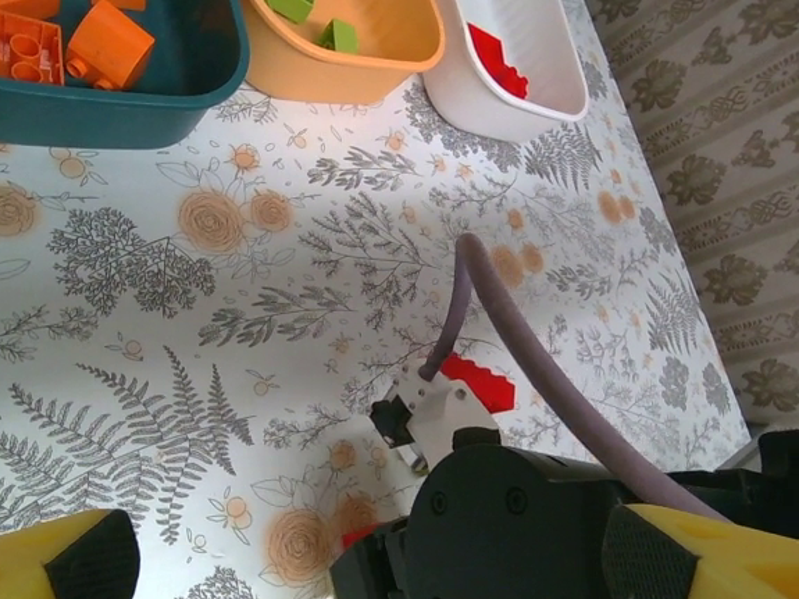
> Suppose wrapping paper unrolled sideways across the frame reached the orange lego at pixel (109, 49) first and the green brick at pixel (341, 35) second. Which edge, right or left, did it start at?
Left.
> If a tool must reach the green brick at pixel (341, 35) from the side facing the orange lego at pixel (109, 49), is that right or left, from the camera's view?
Left.
